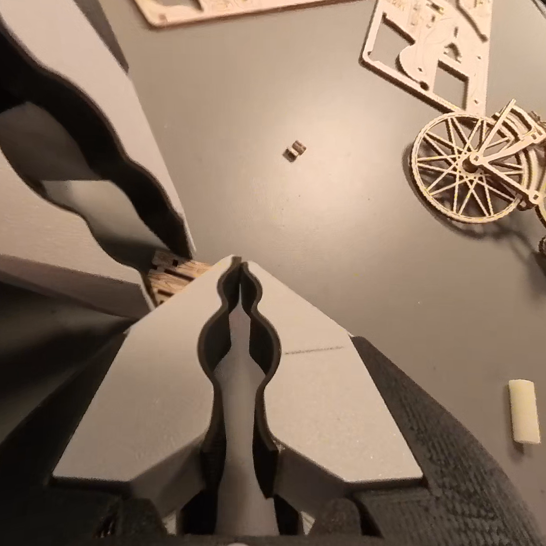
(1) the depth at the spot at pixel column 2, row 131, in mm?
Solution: I'd say 128 mm.
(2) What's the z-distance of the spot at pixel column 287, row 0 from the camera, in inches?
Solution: It's about 9.5 in away.
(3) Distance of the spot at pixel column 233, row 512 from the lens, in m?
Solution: Around 0.128 m.
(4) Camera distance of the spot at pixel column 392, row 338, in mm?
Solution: 181 mm.
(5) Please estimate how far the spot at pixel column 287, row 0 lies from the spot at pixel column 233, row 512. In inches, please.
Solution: Roughly 10.5 in in a straight line.
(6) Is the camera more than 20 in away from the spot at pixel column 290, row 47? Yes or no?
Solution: No.
